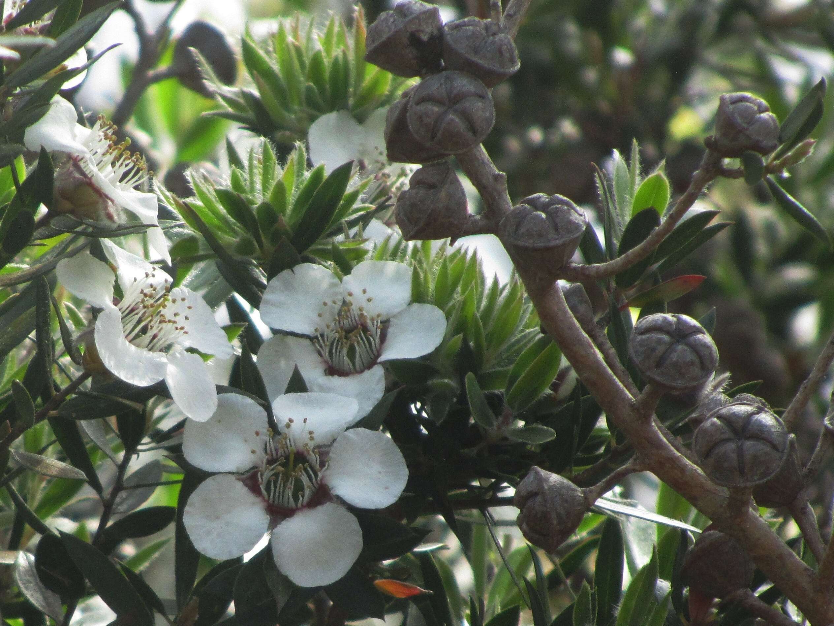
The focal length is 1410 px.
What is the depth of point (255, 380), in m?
0.145
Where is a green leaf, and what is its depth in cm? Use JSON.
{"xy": [801, 118], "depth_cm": 13.1}
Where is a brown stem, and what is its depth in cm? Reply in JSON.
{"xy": [656, 235], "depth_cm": 12.6}
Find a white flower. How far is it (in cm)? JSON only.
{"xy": [289, 481], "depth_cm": 14.2}
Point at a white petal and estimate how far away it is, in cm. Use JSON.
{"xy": [317, 545], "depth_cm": 13.4}
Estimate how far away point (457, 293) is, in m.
0.157
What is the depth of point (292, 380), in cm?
14.3
